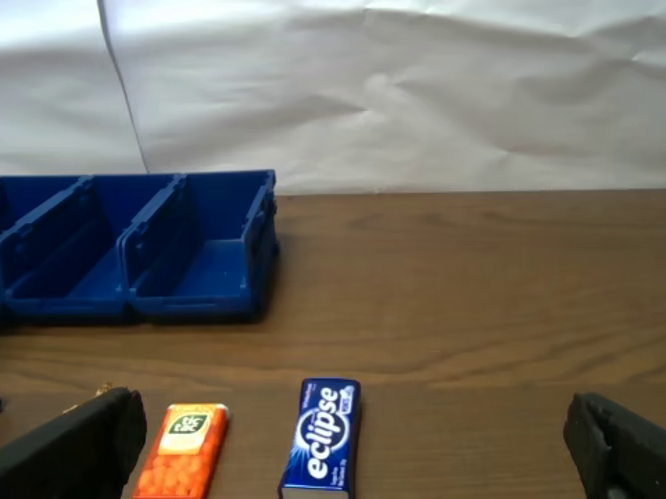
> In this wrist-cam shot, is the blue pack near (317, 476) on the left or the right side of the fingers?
left
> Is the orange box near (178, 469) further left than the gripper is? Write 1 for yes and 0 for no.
1
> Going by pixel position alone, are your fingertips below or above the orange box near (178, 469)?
above
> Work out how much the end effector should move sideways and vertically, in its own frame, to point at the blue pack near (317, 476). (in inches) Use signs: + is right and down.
-1.0, 5.8
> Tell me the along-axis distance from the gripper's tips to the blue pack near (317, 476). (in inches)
3.3
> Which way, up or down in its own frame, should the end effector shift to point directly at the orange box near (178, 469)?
down
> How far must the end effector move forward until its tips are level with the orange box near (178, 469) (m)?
0.089
